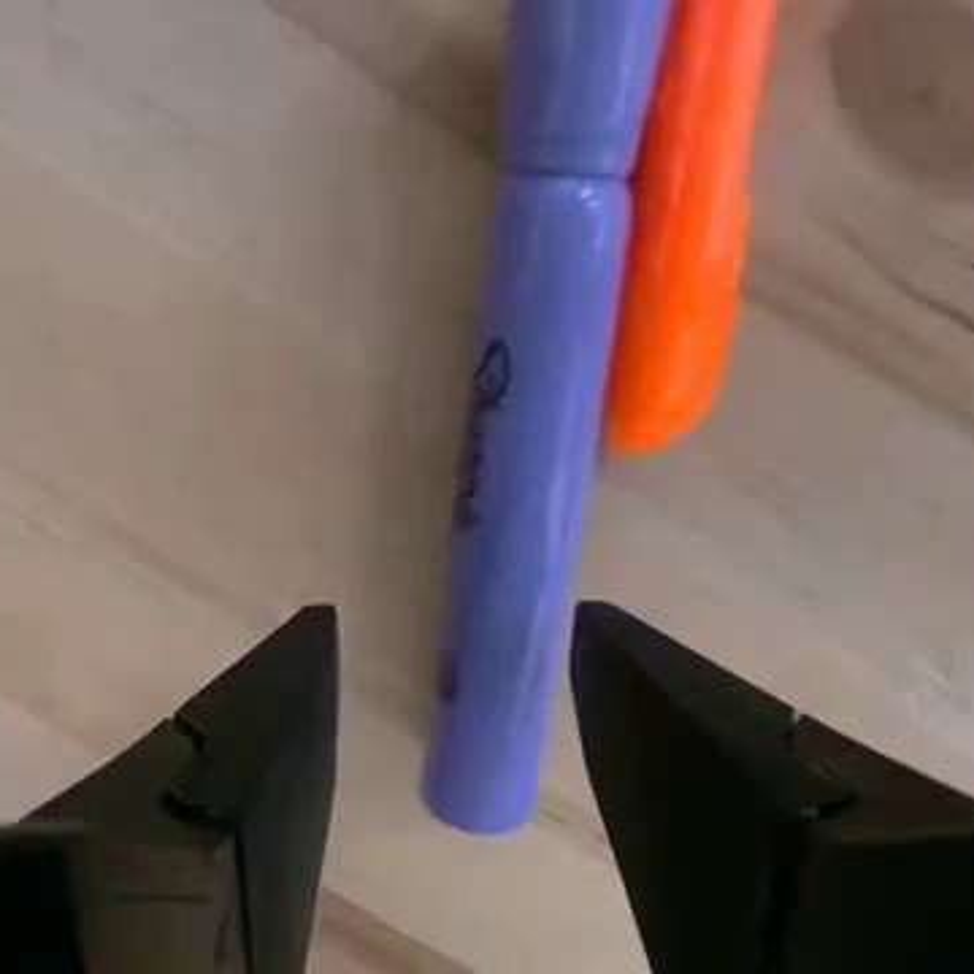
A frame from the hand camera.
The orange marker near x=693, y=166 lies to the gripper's right.
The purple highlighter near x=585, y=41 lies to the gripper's right.
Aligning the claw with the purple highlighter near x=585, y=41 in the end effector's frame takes 11 millimetres right and 67 millimetres up.
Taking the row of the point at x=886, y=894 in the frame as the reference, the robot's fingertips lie above it.
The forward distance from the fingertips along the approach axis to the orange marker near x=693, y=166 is 9 millimetres.
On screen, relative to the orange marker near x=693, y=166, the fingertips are lower.
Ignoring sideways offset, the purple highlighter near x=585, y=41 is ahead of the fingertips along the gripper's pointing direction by 6 millimetres.
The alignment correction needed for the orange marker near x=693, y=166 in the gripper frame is 25 millimetres right and 55 millimetres up.
